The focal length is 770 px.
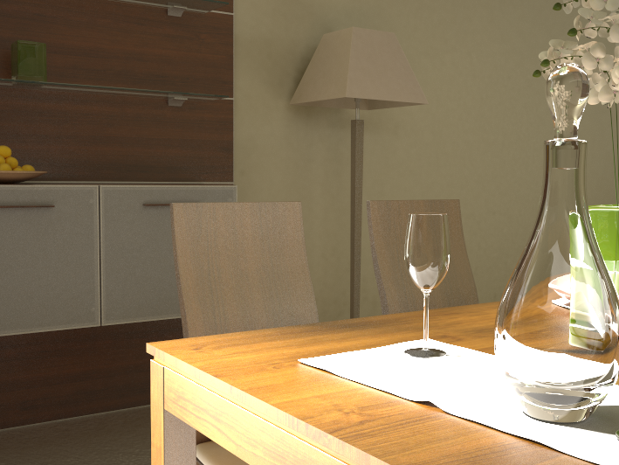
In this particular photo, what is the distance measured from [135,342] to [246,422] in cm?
264

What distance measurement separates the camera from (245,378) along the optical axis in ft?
3.71

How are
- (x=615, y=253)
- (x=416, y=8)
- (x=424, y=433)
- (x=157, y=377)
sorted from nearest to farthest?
(x=424, y=433), (x=615, y=253), (x=157, y=377), (x=416, y=8)

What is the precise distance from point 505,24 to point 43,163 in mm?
2947

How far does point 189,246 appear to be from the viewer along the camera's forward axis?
72.0 inches

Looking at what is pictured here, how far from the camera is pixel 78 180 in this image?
11.2 ft

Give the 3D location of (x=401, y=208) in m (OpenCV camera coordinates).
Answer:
(0.26, -0.07, 2.20)

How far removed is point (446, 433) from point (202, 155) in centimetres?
297

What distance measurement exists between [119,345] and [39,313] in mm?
597

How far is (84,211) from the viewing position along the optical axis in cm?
309

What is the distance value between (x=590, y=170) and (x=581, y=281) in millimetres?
4796

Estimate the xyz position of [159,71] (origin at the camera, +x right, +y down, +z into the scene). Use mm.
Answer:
(-685, -735, 3574)

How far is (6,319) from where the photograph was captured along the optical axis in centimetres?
296

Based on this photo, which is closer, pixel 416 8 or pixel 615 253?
pixel 615 253

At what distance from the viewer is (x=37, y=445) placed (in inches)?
123

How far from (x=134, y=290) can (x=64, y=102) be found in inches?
34.2

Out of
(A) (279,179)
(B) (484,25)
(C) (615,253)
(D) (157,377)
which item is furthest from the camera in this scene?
(B) (484,25)

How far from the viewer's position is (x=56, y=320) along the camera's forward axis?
10.0 ft

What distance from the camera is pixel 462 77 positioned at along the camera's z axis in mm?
4635

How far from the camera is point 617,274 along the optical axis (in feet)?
3.85

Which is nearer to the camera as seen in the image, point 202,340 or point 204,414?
point 204,414

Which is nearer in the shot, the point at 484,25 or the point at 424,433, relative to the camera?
the point at 424,433

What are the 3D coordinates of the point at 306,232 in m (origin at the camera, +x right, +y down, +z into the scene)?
(-0.01, 0.00, 4.11)
